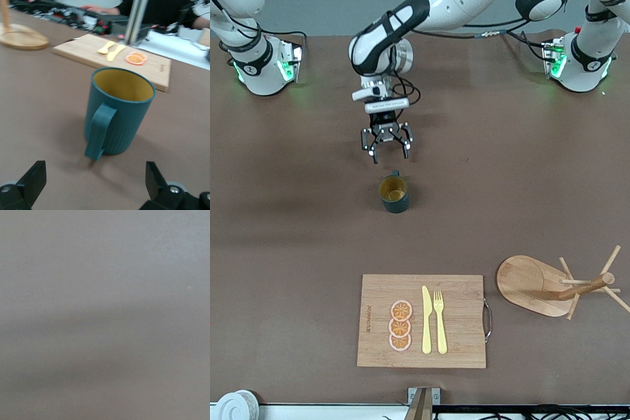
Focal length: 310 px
**does point (28, 385) sit further than 40 inches away from the lens**
no

**the depth at point (67, 277) in inches?**
22.3 inches

**How far is point (166, 310) from where the picture was taken in inches?**
21.7 inches

